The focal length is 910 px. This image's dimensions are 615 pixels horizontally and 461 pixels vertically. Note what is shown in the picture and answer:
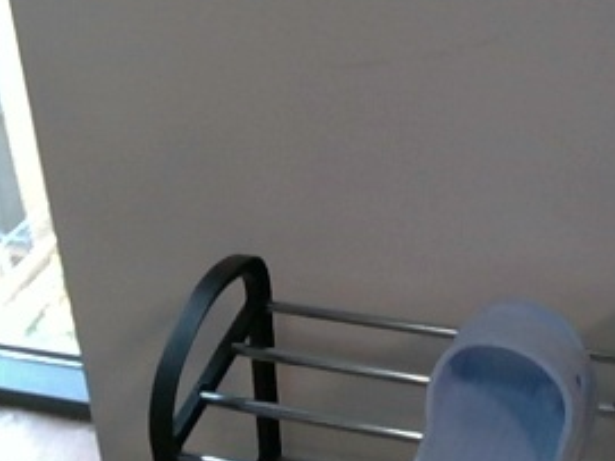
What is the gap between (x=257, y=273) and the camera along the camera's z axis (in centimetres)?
67.6

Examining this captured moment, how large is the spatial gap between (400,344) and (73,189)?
0.294 metres

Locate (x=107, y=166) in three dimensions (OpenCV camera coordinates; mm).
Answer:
(-158, -49, 730)

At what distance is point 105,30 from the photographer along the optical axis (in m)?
0.672

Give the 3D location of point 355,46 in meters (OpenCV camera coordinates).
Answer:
(0.033, -0.124, 0.622)

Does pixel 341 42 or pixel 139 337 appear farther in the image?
pixel 139 337

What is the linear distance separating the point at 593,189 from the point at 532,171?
4.3 centimetres

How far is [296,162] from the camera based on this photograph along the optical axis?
2.217ft

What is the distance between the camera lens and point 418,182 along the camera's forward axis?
65.3 cm

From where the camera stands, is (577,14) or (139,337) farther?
(139,337)

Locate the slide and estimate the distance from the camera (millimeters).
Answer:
(493, 441), 529 millimeters

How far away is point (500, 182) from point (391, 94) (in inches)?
3.85

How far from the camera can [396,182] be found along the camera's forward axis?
25.89 inches

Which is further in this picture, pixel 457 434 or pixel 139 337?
pixel 139 337

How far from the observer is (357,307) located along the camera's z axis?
0.713 m

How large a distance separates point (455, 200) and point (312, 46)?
0.148 m

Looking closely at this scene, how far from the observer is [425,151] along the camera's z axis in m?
0.641

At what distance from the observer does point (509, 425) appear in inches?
21.29
